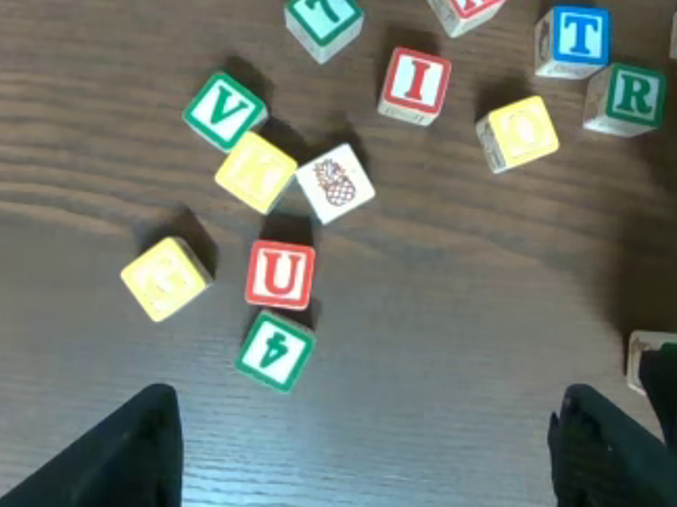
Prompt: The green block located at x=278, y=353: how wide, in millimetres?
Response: 30mm

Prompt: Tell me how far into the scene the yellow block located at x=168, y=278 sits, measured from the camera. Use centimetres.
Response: 32.5cm

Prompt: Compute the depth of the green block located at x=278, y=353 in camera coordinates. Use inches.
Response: 12.8in

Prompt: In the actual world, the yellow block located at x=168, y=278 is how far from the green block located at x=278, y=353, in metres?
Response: 0.064m

